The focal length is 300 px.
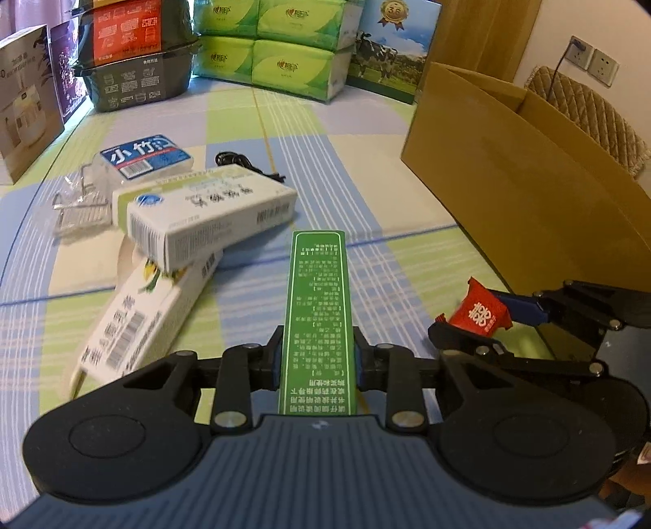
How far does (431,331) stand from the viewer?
0.17 m

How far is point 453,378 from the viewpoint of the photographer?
0.08 m

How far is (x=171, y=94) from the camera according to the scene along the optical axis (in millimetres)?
376

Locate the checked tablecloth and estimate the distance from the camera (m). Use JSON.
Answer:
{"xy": [346, 171], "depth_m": 0.311}

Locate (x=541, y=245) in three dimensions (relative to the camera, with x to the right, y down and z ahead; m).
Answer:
(0.178, -0.011, 0.197)

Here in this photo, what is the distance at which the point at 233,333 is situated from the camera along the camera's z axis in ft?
0.61

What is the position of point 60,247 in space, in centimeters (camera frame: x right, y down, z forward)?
(-23.0, -1.0, 19.6)

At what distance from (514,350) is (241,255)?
0.759 ft

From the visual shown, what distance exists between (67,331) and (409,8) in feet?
1.93

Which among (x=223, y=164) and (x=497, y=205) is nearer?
(x=497, y=205)

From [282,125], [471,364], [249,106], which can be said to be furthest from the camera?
[249,106]

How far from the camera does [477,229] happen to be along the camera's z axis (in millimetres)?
262

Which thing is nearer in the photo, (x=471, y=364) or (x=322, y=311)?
(x=471, y=364)

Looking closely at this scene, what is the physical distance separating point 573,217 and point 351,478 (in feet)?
0.74

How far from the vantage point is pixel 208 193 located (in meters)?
0.19

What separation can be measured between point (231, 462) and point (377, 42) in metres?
0.56

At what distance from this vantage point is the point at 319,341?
12.4 cm

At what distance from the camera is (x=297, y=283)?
14.7cm
